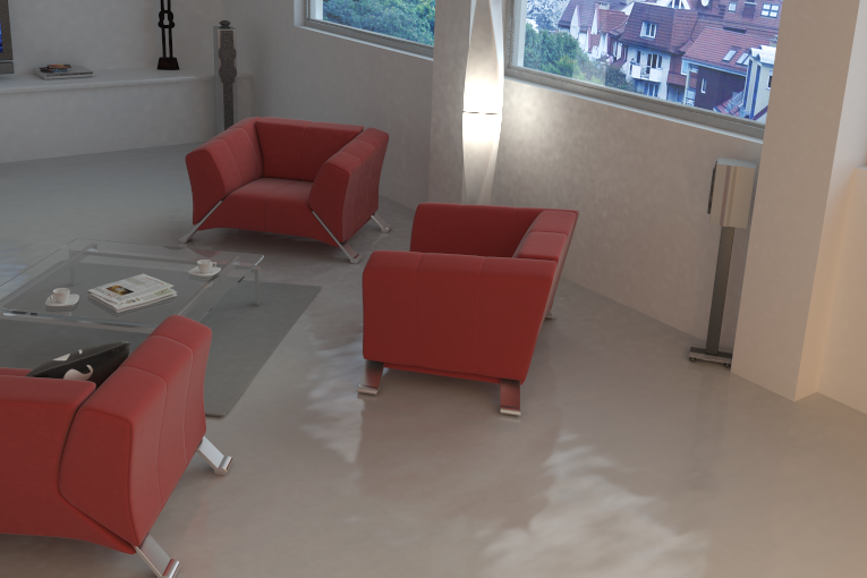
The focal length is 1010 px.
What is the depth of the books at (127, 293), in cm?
522.5
